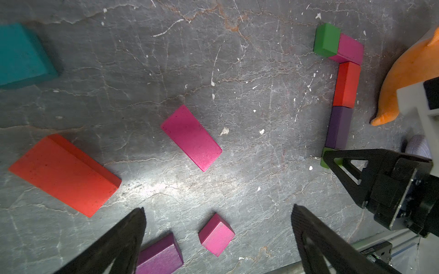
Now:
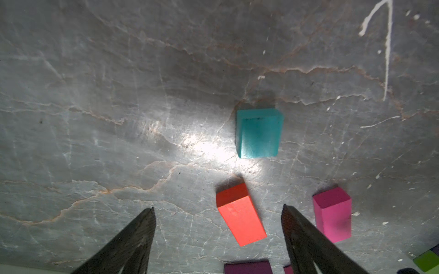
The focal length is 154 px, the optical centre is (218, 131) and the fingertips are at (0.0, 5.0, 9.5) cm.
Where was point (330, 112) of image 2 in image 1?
[108, 27]
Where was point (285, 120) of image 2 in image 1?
[57, 43]
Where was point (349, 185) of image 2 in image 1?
[192, 101]
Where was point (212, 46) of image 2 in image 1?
out of view
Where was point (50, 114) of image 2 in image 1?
out of view
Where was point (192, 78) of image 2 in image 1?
out of view
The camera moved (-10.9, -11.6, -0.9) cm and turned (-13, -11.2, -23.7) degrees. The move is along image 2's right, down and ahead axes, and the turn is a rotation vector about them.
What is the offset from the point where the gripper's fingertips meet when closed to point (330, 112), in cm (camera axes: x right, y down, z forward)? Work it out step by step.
Same point in image 1: (108, 27)
Lens distortion: small
Corrected for the turn = (108, 27) rotated by (13, 11.2, 23.7) degrees = (191, -57)
Disparity in y = -57 - 112 = -169 px
Pixels from centre = -57 - 131 = -188 px
Depth = (focal length * move down - pixels from centre * move ahead) / disparity = (154 * (-11.6) - (-188) * (-0.9)) / (-169) = (-1786.4 - 169.2) / (-169) = -1955.6 / (-169) = 11.6 cm
Right of the camera = (x - centre x) * depth / focal length = (330 - 218) * 11.6 / 154 = 8.4 cm
Down from the camera = (y - centre y) * depth / focal length = (112 - 131) * 11.6 / 154 = -1.4 cm
Offset = (right, down, depth) - fingertips = (8.4, -1.4, 11.6) - (0.0, 5.0, 9.5) = (8.4, -6.4, 2.1) cm
Between the fingers? no
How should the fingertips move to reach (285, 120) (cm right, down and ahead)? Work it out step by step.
Same point in image 1: (57, 43)
Lens distortion: small
Corrected for the turn = (57, 43) rotated by (13, 11.2, 23.7) degrees = (139, -50)
Disparity in y = -50 - 120 = -170 px
Pixels from centre = -50 - 131 = -181 px
Depth = (focal length * move down - pixels from centre * move ahead) / disparity = (154 * (-11.6) - (-181) * (-0.9)) / (-170) = (-1786.4 - 162.9) / (-170) = -1949.3 / (-170) = 11.5 cm
Right of the camera = (x - centre x) * depth / focal length = (285 - 218) * 11.5 / 154 = 5.0 cm
Down from the camera = (y - centre y) * depth / focal length = (120 - 131) * 11.5 / 154 = -0.8 cm
Offset = (right, down, depth) - fingertips = (5.0, -0.8, 11.5) - (0.0, 5.0, 9.5) = (5.0, -5.8, 2.0) cm
Between the fingers? no
